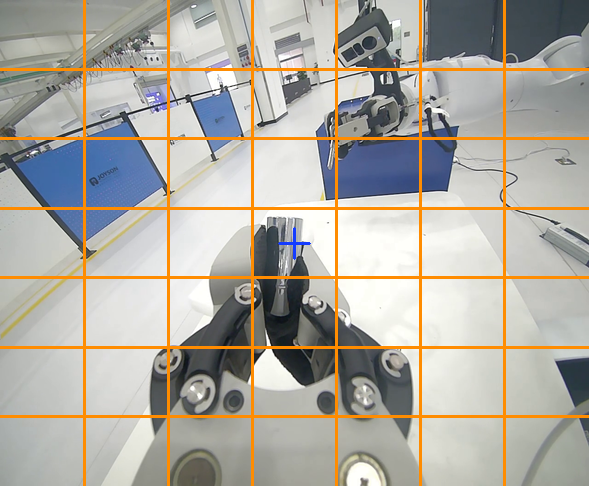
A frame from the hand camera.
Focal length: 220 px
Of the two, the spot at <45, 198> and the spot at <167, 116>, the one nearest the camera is the spot at <45, 198>.
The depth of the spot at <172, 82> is 579 centimeters.
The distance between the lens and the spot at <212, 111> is 429 centimeters.
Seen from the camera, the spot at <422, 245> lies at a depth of 50 centimeters.
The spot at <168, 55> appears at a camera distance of 558 centimeters.
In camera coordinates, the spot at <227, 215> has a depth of 232 centimeters.
